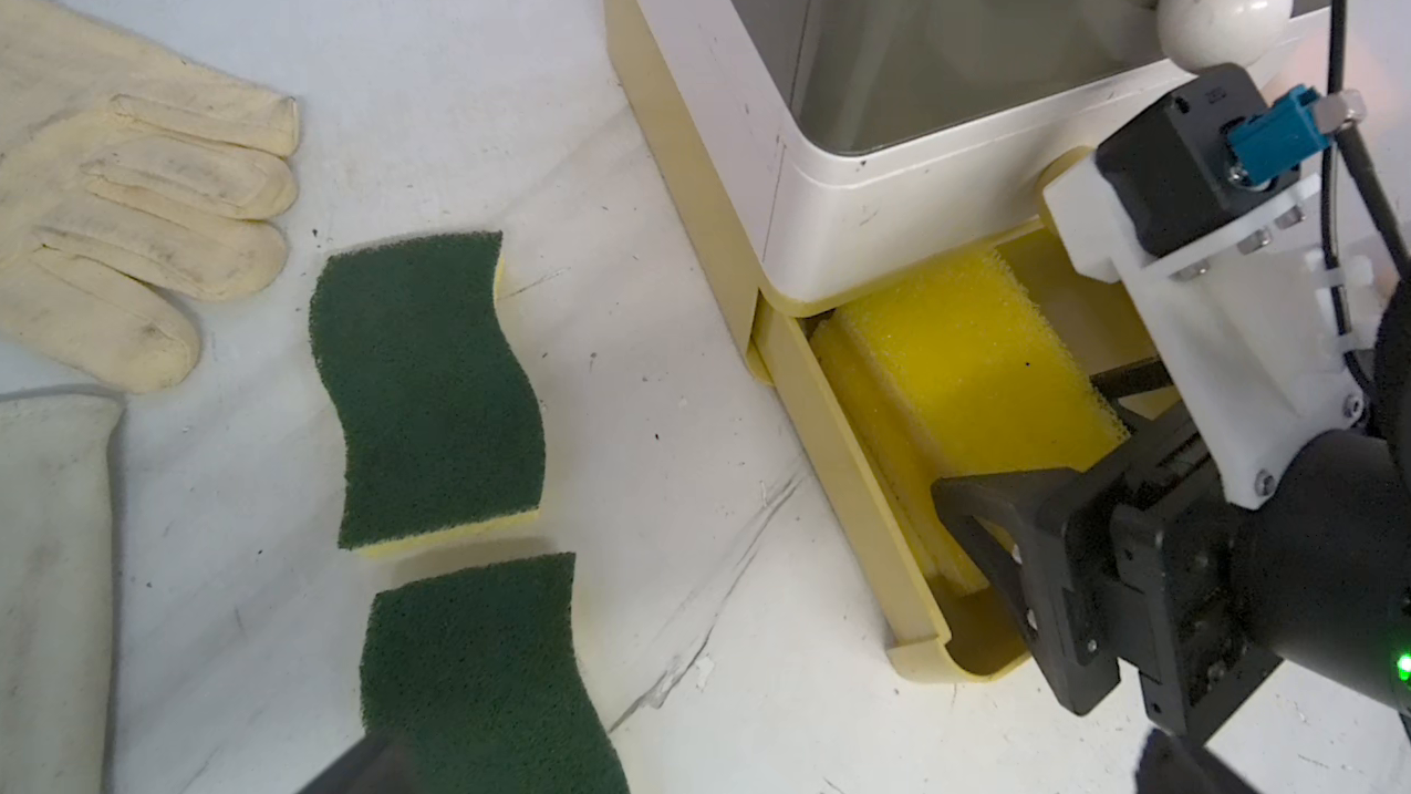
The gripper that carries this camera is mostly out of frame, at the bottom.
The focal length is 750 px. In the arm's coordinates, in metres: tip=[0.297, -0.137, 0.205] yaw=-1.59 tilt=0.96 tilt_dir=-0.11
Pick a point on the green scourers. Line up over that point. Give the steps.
Green scourers: pixel (431, 390)
Spot straight below the gripper: (719, 773)
Gap right in the picture ≈ -0.112 m
Gap up in the picture ≈ 0.118 m
Picture right, in the arm's axes = (cos(yaw), sin(yaw)) = (cos(-1.59), sin(-1.59)) = (-0.019, -1.000)
Picture up, in the arm's axes = (-sin(yaw), cos(yaw)) = (1.000, -0.019)
Move = gap right × picture right + gap up × picture up = -0.112 × (-0.019, -1.000) + 0.118 × (1.000, -0.019) = (0.120, 0.110) m
Target = tip + move = (0.297, -0.137) + (0.120, 0.110) = (0.417, -0.027) m
Length of the move = √(0.120² + 0.110²) = 0.163 m
Lined up before moving (within 0.02 m)? 0.163 ≥ 0.02, so no
